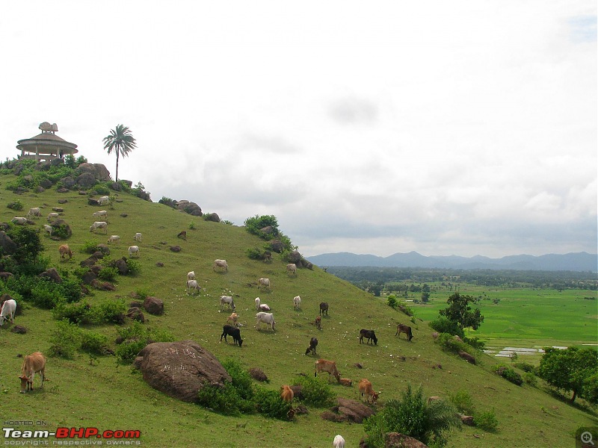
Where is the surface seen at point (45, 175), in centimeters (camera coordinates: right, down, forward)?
(-4086, -779, 6378)

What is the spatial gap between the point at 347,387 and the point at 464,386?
417 inches

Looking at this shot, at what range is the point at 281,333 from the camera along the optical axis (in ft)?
98.1

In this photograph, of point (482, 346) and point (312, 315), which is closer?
point (312, 315)

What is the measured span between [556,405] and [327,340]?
19.1 metres

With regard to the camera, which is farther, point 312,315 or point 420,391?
point 312,315

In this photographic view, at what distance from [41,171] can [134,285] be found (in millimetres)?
46663

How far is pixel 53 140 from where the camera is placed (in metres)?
72.9

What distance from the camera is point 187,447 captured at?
12.2 meters

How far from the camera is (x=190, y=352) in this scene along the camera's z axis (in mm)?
17547

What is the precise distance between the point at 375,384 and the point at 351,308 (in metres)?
15.8

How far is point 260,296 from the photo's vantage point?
3766cm

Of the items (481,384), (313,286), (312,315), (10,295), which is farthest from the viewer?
(313,286)

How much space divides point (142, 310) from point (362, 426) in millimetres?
17207

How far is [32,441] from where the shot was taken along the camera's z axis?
1095 cm

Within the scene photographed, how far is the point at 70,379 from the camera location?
16.0 metres

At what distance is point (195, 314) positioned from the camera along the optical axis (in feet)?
97.0

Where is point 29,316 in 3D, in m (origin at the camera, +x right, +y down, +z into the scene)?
(-15.64, 5.40, 22.92)

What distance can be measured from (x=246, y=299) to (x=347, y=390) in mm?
15719

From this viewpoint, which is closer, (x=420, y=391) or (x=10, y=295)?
(x=420, y=391)

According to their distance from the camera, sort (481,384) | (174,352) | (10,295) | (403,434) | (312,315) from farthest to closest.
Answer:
(312,315), (481,384), (10,295), (174,352), (403,434)

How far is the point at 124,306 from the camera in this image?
84.5 feet

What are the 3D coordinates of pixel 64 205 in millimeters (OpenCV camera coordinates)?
(-32352, -2528, 54531)
